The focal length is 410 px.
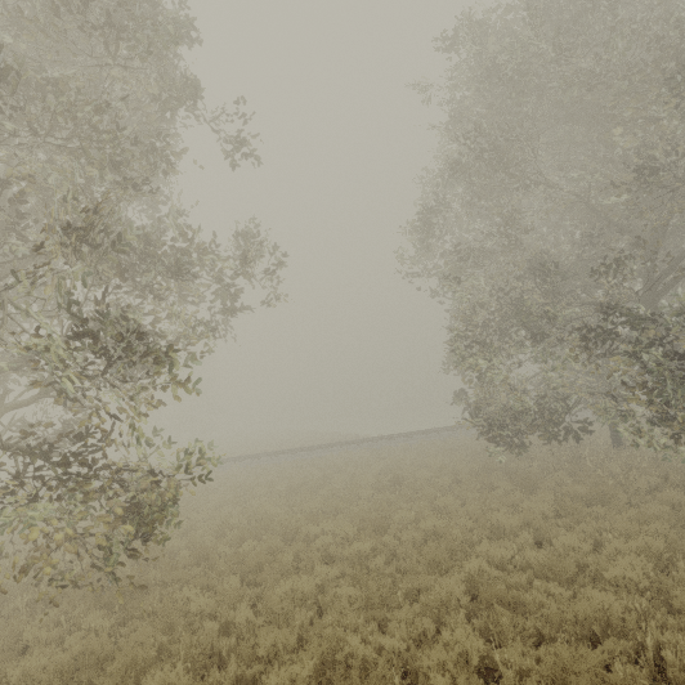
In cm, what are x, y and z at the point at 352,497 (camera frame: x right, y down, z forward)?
(31, 576, 1528)

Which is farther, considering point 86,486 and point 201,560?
point 201,560

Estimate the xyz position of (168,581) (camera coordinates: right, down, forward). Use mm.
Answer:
(-3945, 5378, 9038)

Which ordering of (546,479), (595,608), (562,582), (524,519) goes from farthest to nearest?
(546,479)
(524,519)
(562,582)
(595,608)

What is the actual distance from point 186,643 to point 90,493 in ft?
9.13

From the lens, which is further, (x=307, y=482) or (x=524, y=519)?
(x=307, y=482)

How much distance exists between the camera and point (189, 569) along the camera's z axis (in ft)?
33.0

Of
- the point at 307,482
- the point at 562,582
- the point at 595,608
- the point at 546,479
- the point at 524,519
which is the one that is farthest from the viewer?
the point at 307,482

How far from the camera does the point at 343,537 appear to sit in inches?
442

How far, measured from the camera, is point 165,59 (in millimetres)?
6894

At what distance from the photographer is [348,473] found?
770 inches

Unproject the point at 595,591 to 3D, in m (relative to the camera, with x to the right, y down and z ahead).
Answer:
(3.81, 3.78, 6.45)

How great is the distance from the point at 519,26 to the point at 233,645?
20046 mm

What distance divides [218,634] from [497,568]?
218 inches

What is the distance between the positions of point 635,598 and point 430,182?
18700 millimetres

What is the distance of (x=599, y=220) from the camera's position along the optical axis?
15.6 m

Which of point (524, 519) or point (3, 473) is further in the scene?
point (3, 473)

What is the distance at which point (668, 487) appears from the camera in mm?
11032

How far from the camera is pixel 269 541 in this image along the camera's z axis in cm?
1024

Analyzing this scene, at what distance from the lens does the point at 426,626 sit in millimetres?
6243

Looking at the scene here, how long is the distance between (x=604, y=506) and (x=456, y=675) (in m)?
8.78

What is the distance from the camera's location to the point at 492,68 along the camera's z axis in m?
12.5
